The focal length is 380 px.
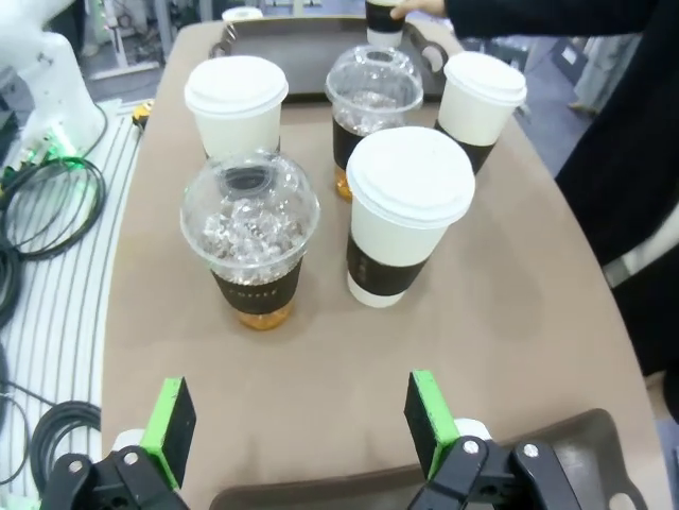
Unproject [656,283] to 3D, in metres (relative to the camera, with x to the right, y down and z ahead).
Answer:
(0.420, 0.023, 0.387)

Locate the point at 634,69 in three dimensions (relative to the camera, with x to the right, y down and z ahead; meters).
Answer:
(0.417, -0.277, 0.374)

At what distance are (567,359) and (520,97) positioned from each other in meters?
0.281

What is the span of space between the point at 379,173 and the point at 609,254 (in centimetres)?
44.5

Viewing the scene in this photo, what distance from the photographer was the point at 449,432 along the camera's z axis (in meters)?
0.094

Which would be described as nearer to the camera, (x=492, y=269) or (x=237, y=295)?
(x=237, y=295)

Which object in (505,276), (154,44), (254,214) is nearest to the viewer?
(254,214)

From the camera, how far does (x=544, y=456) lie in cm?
7.8

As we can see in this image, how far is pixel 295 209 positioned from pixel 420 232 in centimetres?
8.4

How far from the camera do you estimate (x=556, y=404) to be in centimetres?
33.4

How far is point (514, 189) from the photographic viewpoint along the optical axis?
0.487 m

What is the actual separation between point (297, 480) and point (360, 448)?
60 mm

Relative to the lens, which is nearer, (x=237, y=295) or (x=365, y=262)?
(x=237, y=295)

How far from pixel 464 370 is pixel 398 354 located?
2.65 inches

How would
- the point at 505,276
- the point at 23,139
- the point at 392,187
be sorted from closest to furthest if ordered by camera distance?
the point at 392,187, the point at 505,276, the point at 23,139

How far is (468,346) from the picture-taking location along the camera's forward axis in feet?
1.188

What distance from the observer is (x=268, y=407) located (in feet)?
1.037

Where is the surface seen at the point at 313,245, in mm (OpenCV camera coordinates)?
(-28, -21, 408)

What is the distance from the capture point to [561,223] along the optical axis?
1.523ft

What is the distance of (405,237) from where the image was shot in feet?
0.844

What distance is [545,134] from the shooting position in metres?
2.077

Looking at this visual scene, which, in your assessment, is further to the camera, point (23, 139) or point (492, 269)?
point (23, 139)

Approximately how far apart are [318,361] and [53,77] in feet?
2.186
